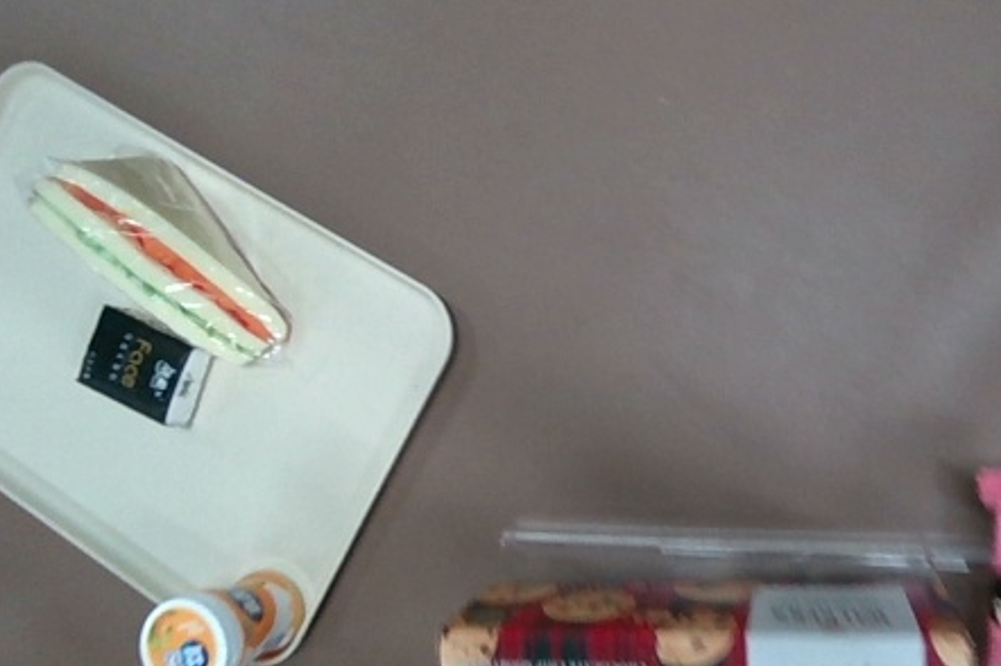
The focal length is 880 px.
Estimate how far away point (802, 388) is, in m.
0.485
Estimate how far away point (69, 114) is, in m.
0.591
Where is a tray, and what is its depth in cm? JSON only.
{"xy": [329, 438], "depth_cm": 54.5}
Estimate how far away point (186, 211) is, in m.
0.533
